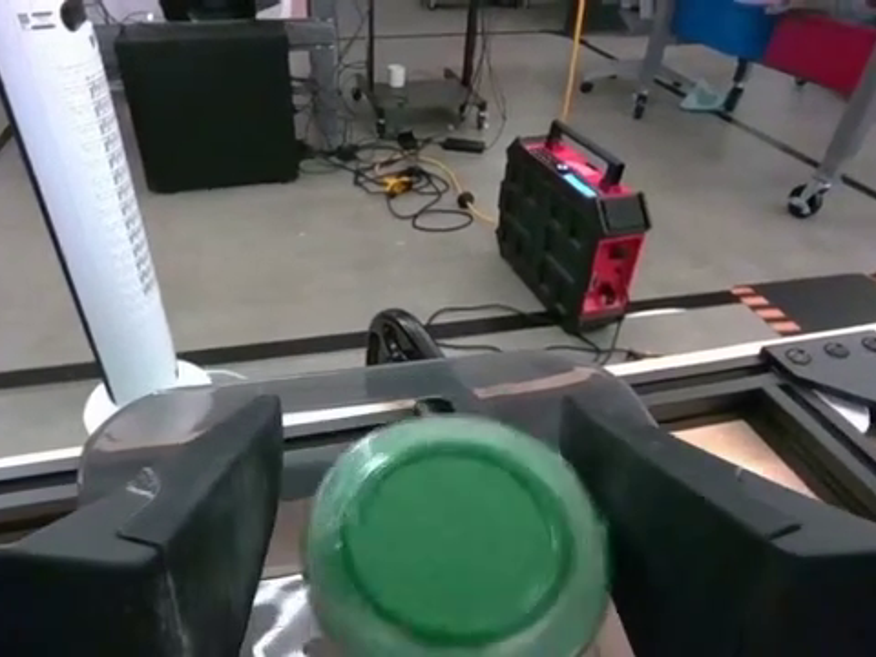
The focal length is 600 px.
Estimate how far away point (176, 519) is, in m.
0.06
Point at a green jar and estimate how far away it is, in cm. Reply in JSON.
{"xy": [458, 535], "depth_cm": 8.3}
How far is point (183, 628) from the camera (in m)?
0.06
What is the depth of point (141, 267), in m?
1.19
